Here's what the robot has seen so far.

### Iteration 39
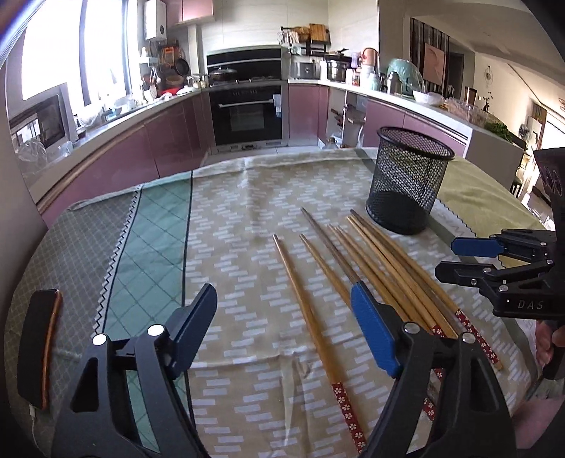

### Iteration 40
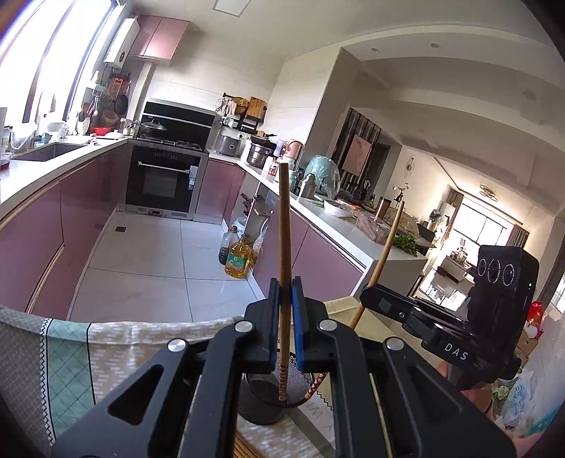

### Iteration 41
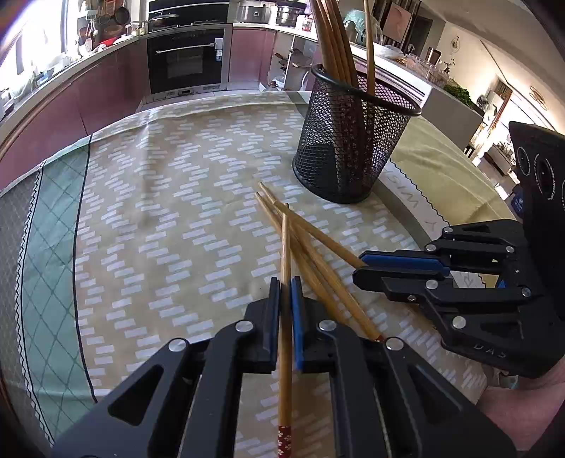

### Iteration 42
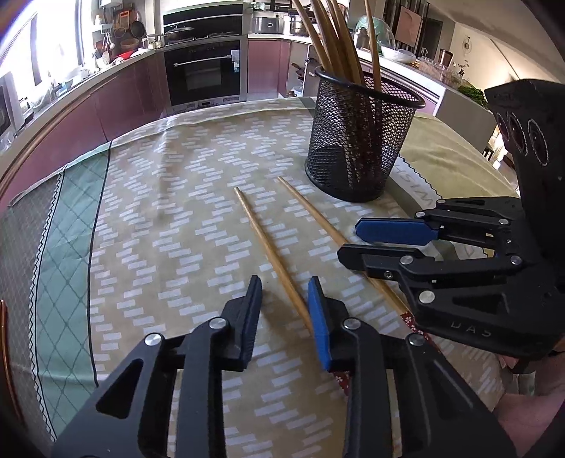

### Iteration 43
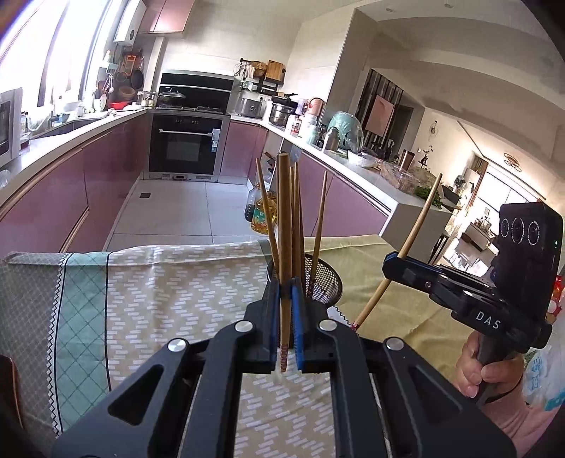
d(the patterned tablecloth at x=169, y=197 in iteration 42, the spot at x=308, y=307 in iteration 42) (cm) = 13.9
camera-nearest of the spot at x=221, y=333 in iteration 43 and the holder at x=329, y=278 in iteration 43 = spot at x=221, y=333 in iteration 43
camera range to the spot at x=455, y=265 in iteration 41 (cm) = 11.0
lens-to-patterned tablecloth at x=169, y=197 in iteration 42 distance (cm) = 16.5
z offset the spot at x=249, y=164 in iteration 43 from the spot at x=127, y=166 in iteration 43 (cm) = 94.5
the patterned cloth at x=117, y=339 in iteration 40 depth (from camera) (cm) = 22.9
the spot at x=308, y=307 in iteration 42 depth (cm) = 11.9
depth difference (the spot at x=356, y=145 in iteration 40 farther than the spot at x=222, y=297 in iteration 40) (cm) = 204.3
